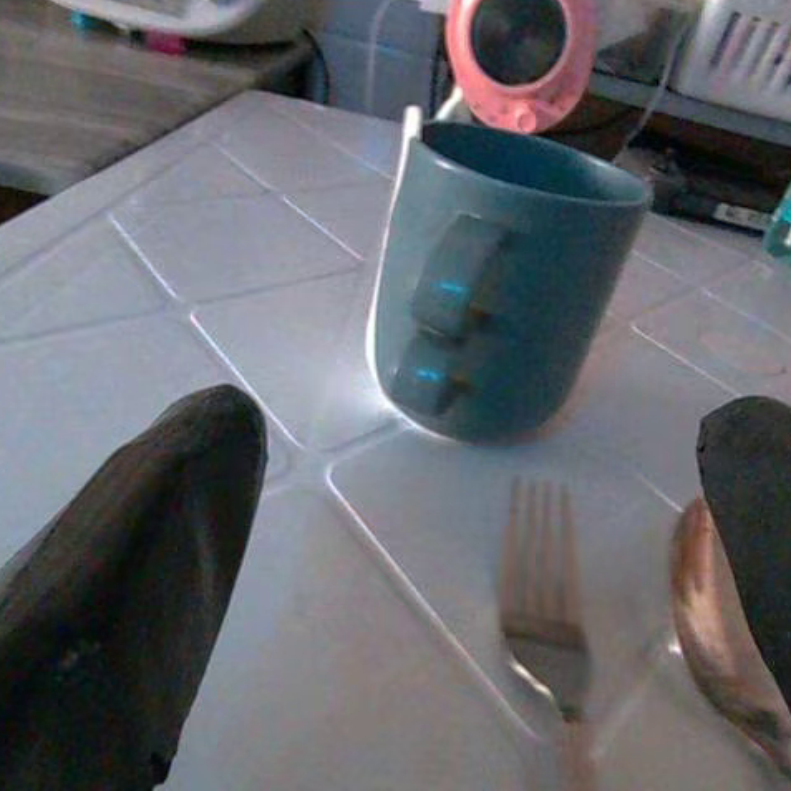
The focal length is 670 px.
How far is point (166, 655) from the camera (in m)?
0.068
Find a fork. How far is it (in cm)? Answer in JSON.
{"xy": [548, 601], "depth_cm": 17.4}
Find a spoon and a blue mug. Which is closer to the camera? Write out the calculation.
Spoon: pixel (720, 634), depth ≈ 16.1 cm
Blue mug: pixel (504, 279), depth ≈ 18.7 cm
Compare the depths: 16.1 < 18.7
Answer: spoon
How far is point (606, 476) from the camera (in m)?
0.229
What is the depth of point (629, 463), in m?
0.240
